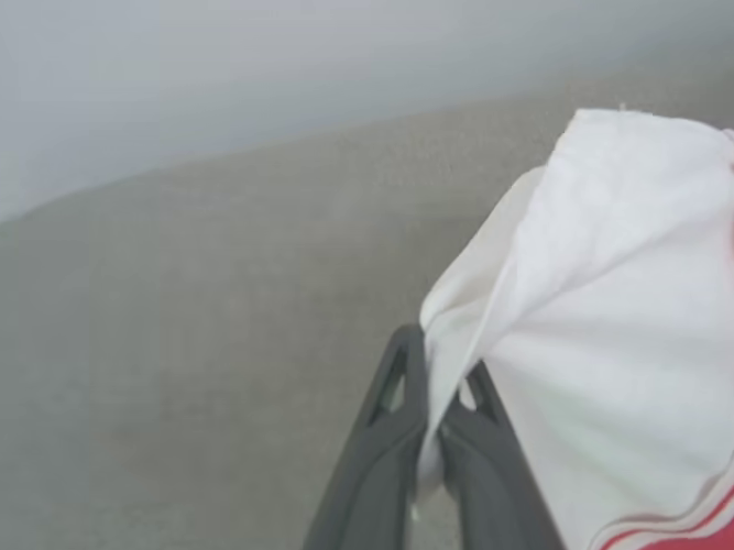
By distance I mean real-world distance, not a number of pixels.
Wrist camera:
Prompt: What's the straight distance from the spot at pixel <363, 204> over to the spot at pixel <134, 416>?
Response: 153 millimetres

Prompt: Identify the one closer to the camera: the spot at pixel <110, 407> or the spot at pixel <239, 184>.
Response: The spot at pixel <110, 407>

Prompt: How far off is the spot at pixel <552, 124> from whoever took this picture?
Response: 308 millimetres

